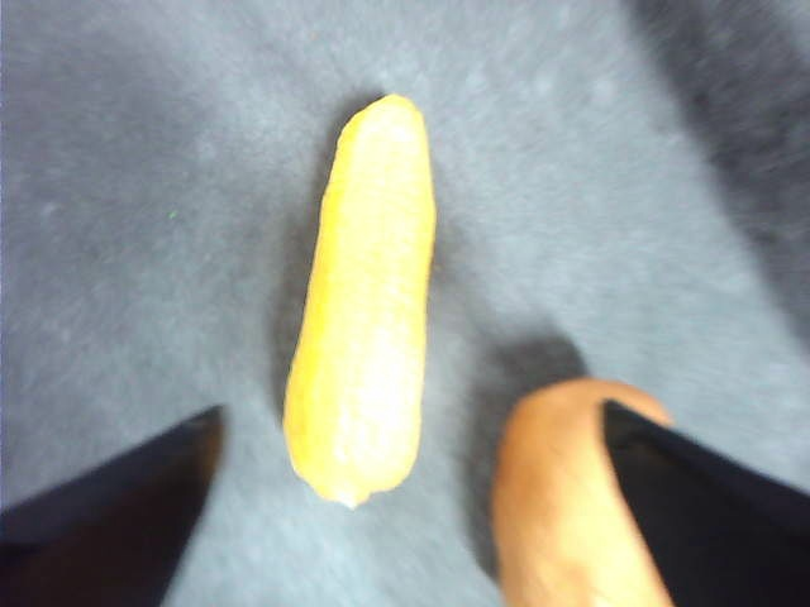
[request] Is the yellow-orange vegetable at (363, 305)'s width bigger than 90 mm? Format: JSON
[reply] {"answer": false}
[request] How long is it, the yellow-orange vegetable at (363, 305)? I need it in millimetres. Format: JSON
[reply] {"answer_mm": 134}
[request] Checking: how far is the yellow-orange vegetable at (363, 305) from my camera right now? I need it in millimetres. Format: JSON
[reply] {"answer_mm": 177}
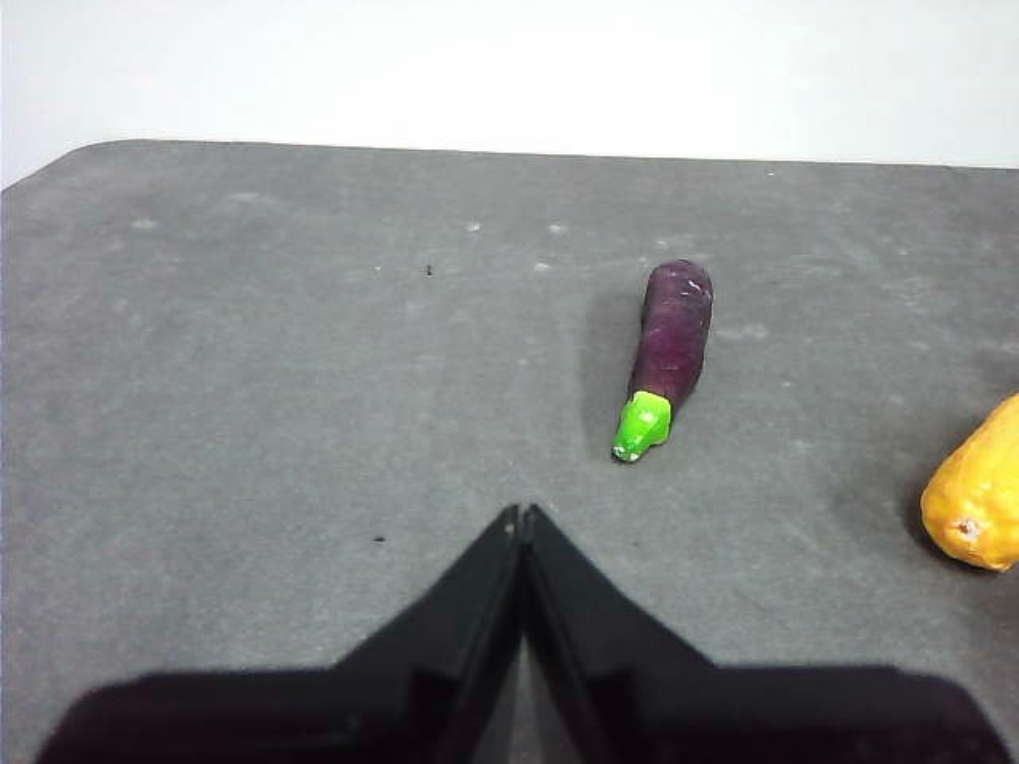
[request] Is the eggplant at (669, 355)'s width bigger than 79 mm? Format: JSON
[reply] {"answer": false}
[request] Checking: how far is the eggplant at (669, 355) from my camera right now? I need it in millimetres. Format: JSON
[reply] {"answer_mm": 348}
